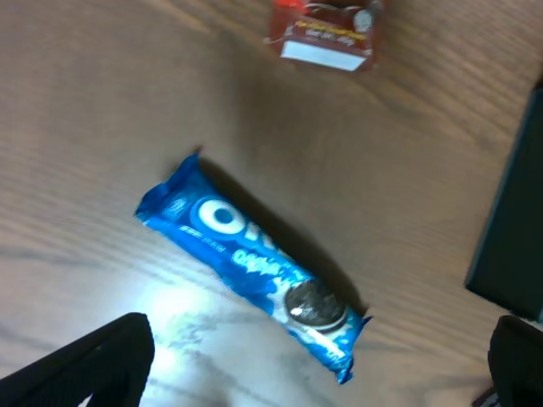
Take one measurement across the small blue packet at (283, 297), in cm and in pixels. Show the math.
Real span ≈ 17.3 cm
Endpoints: (164, 183), (352, 363)
Span in the image = √((352 − 164)² + (363 − 183)²) = 260 px
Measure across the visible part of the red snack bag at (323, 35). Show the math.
Real span ≈ 7.1 cm
Endpoints: (269, 35), (377, 35)
Span in the image = 377 − 269 = 108 px
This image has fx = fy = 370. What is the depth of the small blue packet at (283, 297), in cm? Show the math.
Distance from the camera = focal length × real span ÷ span in the image = 370 × 17.3 ÷ 260 = 24.6 cm
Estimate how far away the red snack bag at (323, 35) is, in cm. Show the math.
Distance from the camera = focal length × real span ÷ span in the image = 370 × 7.1 ÷ 108 = 24.3 cm
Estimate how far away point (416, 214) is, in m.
0.301
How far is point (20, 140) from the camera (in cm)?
24.0
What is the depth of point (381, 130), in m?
0.290
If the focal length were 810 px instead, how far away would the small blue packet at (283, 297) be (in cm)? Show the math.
Distance from the camera = focal length × real span ÷ span in the image = 810 × 17.3 ÷ 260 = 53.9 cm
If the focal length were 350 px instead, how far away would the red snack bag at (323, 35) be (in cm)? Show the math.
Distance from the camera = focal length × real span ÷ span in the image = 350 × 7.1 ÷ 108 = 23.0 cm
